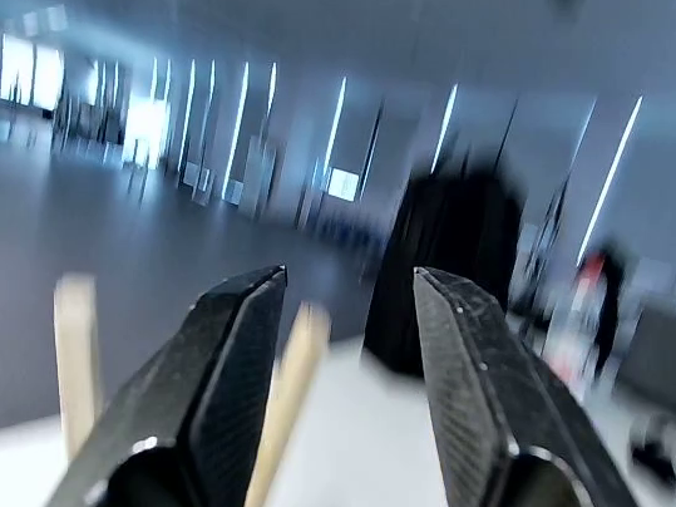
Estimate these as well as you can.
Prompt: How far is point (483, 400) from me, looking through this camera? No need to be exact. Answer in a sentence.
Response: It's roughly 5 centimeters from the lens.

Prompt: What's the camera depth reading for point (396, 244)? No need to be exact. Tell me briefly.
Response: About 78 centimeters.

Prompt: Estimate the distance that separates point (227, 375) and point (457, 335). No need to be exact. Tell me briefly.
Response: Looks like 4 centimeters.

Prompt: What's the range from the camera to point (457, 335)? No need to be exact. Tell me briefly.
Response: Around 6 centimeters.

